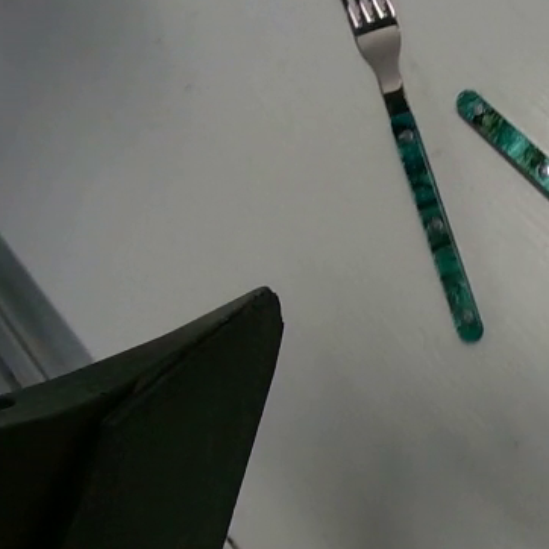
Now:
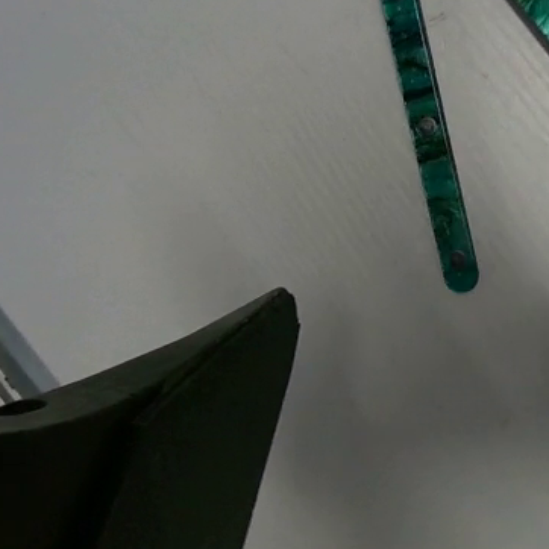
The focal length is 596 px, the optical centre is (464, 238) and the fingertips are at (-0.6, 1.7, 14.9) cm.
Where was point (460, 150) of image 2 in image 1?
[460, 240]
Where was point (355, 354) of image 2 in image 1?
[394, 401]
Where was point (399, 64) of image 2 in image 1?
[412, 185]
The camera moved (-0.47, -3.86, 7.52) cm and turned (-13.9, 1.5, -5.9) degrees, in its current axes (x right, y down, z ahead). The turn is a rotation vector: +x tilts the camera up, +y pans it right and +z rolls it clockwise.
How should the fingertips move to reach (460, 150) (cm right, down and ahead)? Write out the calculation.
In image 1: (460, 240)
Lens distortion: small
Corrected for the turn = (460, 240) rotated by (13.9, -1.5, 5.9) degrees = (451, 92)
Parallax in y = 92 − 150 = -58 px
Pixels from centre = 92 − 238 = -146 px
Depth = (focal length × move down − pixels from centre × move ahead) / parallax = (596 × (-3.86) − (-146) × 7.52) / (-58) = (-2300.56 − (-1097.92)) / (-58) = -1202.64 / (-58) = 20.7 cm
Right of the camera = (x − centre x) × depth / focal length = (460 − 464) × 20.7 / 596 = -0.1 cm
Down from the camera = (y − centre y) × depth / focal length = (150 − 238) × 20.7 / 596 = -3.1 cm
Offset = (right, down, depth) − fingertips = (-0.1, -3.1, 20.7) − (-0.6, 1.7, 14.9) = (0.5, -4.8, 5.8) cm
Between the fingers? no
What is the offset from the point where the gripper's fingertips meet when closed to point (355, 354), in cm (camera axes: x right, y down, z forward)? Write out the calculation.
In image 1: (394, 401)
Lens distortion: small
Corrected for the turn = (394, 401) rotated by (13.9, -1.5, 5.9) degrees = (372, 245)
Parallax in y = 245 − 354 = -109 px
Pixels from centre = 245 − 238 = 7 px
Depth = (focal length × move down − pixels from centre × move ahead) / parallax = (596 × (-3.86) − 7 × 7.52) / (-109) = (-2300.56 − 52.64) / (-109) = -2353.2 / (-109) = 21.6 cm
Right of the camera = (x − centre x) × depth / focal length = (355 − 464) × 21.6 / 596 = -4.0 cm
Down from the camera = (y − centre y) × depth / focal length = (354 − 238) × 21.6 / 596 = 4.2 cm
Offset = (right, down, depth) − fingertips = (-4.0, 4.2, 21.6) − (-0.6, 1.7, 14.9) = (-3.4, 2.5, 6.7) cm
Between the fingers? no
